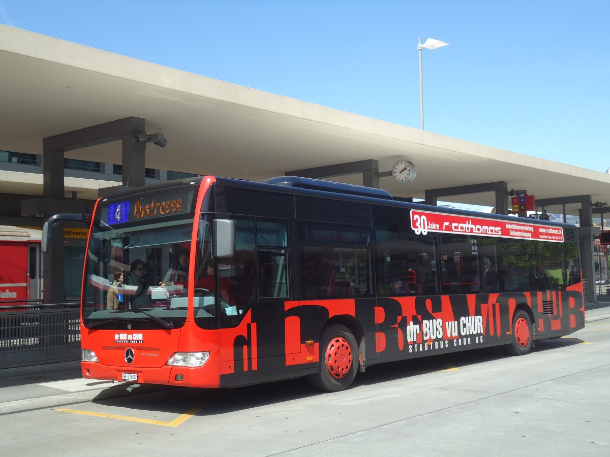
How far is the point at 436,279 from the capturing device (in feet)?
39.4

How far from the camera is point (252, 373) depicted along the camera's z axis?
27.7ft

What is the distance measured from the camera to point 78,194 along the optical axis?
2667 cm

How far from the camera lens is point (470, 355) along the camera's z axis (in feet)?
49.1

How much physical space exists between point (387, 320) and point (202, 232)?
13.4 ft

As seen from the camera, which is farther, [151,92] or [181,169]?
[181,169]

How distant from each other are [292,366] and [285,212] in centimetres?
219

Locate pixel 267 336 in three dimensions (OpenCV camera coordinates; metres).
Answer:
(-0.50, 1.47, 8.69)

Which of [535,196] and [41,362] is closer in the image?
[41,362]

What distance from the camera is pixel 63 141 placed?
15.9 metres

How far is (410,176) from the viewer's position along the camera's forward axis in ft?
63.3

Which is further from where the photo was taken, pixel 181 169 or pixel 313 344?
pixel 181 169

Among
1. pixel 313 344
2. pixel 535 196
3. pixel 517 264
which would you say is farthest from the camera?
pixel 535 196

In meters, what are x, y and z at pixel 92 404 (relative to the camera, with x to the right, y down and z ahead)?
(-3.07, 2.56, 9.30)

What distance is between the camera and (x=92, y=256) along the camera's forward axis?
9219mm

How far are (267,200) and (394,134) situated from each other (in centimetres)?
848

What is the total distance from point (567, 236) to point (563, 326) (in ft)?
7.89

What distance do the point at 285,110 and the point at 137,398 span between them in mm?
7051

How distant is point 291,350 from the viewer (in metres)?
9.05

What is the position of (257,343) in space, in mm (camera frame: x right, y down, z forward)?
(-624, 1529, 8539)

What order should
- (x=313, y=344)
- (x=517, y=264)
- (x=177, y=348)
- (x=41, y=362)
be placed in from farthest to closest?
(x=517, y=264), (x=41, y=362), (x=313, y=344), (x=177, y=348)

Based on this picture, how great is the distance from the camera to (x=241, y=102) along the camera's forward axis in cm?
1317

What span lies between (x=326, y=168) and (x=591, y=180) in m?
11.3
